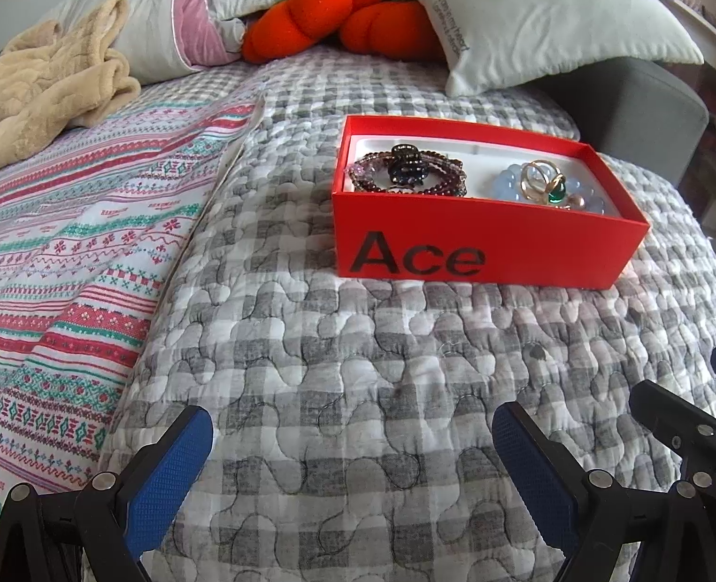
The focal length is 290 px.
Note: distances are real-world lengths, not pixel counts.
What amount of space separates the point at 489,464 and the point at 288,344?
110 mm

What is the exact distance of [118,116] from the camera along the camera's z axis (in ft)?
1.574

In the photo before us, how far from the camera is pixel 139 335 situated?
23.7cm

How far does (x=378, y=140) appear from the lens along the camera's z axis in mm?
213

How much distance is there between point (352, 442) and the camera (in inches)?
5.31

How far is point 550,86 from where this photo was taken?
43.4 cm

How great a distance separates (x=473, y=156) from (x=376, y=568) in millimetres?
233

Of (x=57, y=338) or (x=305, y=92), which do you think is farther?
(x=305, y=92)

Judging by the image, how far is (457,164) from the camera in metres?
0.192

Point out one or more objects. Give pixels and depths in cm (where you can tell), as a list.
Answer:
- beige plush throw (49, 95)
- striped patterned blanket (72, 259): 28.1 cm
- green stone (557, 191): 17.1 cm
- pale blue bead bracelet (509, 182)
- red box (485, 236): 16.3 cm

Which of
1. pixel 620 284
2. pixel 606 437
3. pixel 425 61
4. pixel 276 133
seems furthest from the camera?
pixel 425 61

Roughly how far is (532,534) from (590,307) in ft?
0.450

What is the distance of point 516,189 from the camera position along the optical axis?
0.179 meters

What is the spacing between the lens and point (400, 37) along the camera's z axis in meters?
0.477

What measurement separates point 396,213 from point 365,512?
12.9 cm

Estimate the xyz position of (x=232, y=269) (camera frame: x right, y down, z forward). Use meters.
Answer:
(-0.076, -0.013, 0.200)

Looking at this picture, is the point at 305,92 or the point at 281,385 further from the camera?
the point at 305,92

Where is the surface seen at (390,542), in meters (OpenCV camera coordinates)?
(0.013, 0.096, 0.108)
